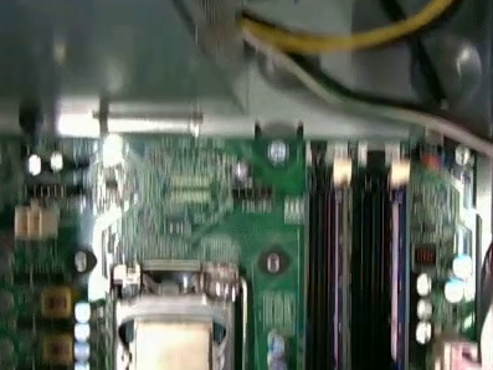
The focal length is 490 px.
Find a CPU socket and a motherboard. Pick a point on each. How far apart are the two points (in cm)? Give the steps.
CPU socket: pixel (175, 306), depth ≈ 18.7 cm
Motherboard: pixel (135, 299), depth ≈ 18.7 cm
Gap in the image plane ≈ 1.5 cm
Depth gap = 18.7 − 18.7 = 0.0 cm
Straight-line distance = √(gap in the image plane² + depth gap²) = √(1.5² + 0.0²) = 1.5 cm
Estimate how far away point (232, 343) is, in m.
0.189
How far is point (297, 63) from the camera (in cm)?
18.3
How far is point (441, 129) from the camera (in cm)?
18.8
